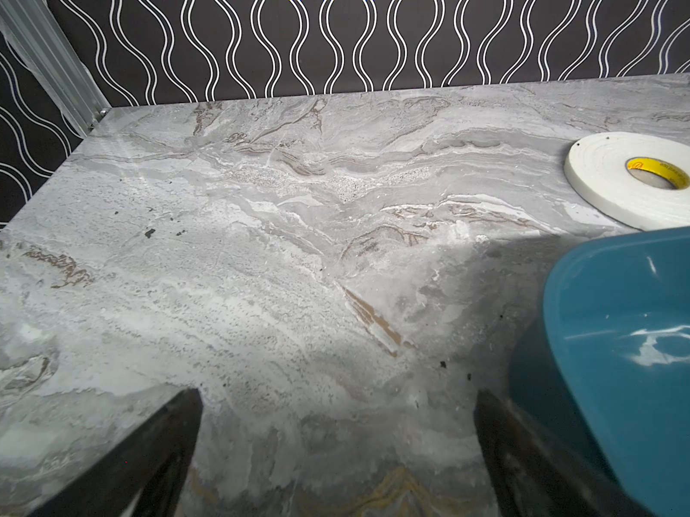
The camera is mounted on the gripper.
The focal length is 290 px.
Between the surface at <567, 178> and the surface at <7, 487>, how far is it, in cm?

~39.6 centimeters

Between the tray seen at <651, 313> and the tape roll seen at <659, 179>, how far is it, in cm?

~16.7 centimeters

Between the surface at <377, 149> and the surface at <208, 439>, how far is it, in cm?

~25.1 centimeters

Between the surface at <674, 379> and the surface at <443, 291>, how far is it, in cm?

~11.2 centimeters

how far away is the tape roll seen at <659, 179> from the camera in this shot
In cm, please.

24.7 centimeters.

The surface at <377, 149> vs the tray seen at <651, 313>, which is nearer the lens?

That's the tray seen at <651, 313>.

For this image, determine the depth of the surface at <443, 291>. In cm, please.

I'd estimate 18.7 centimeters.

